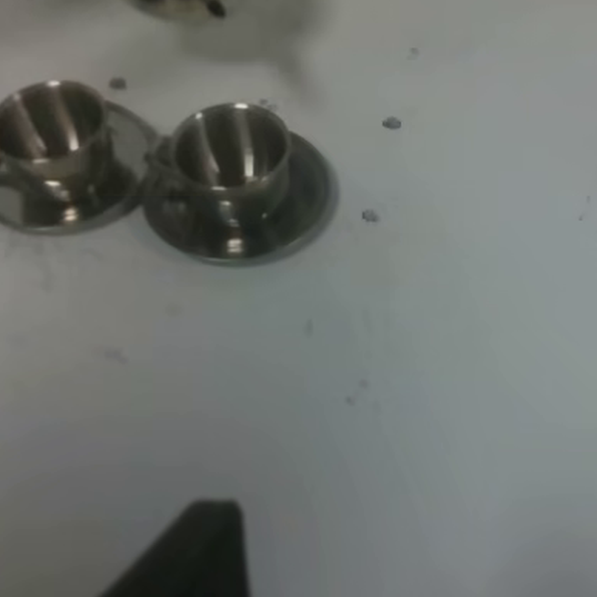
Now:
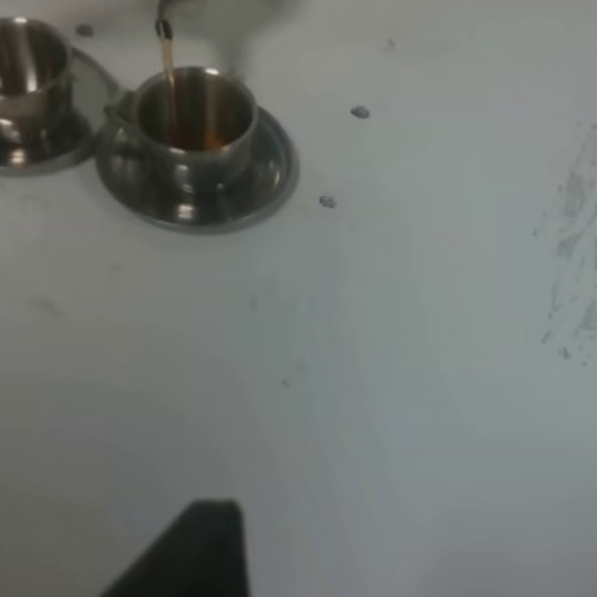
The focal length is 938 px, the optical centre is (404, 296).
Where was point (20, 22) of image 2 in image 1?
[54, 85]
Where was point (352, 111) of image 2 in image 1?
[383, 124]
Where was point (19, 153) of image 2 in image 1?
[71, 211]
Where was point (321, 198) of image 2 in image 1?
[364, 213]
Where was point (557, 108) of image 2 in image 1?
[589, 90]
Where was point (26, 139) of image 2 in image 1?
[76, 197]
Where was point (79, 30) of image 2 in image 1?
[112, 84]
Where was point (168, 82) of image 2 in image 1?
[201, 122]
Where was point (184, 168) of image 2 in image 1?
[227, 204]
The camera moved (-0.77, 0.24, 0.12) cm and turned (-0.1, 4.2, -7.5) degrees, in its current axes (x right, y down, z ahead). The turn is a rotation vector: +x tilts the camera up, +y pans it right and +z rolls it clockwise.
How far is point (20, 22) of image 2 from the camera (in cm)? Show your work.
Same point in image 1: (54, 85)
Lens distortion: small
With the camera's turn undone = (54, 85) rotated by (0.1, -4.2, 7.5) degrees = (5, 27)
Disparity in x = 5 - 20 = -15 px
Pixels from centre = 5 - 404 = -399 px
Depth = (focal length × move right - pixels from centre × move ahead) / disparity = (938 × (-0.77) - (-399) × 0.12) / (-15) = (-722.26 - (-47.88)) / (-15) = -674.38 / (-15) = 45.0 cm
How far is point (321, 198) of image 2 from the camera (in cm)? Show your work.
Same point in image 1: (364, 213)
Lens distortion: small
With the camera's turn undone = (364, 213) rotated by (0.1, -4.2, 7.5) degrees = (306, 202)
Disparity in x = 306 - 321 = -15 px
Pixels from centre = 306 - 404 = -98 px
Depth = (focal length × move right - pixels from centre × move ahead) / disparity = (938 × (-0.77) - (-98) × 0.12) / (-15) = (-722.26 - (-11.76)) / (-15) = -710.5 / (-15) = 47.4 cm
